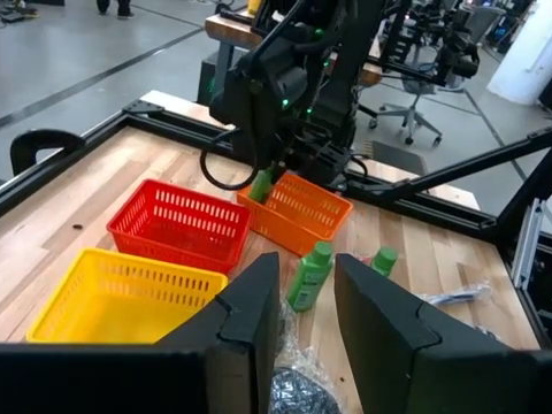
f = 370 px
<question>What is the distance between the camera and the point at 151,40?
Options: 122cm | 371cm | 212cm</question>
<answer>371cm</answer>
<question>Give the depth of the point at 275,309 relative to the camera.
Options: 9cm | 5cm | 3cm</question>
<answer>9cm</answer>
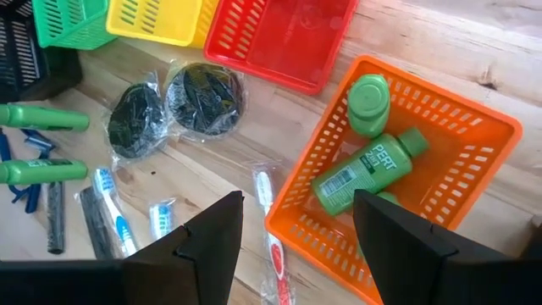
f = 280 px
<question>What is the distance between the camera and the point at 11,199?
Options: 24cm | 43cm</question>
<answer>43cm</answer>
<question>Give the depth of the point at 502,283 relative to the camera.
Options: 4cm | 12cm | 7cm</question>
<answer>4cm</answer>
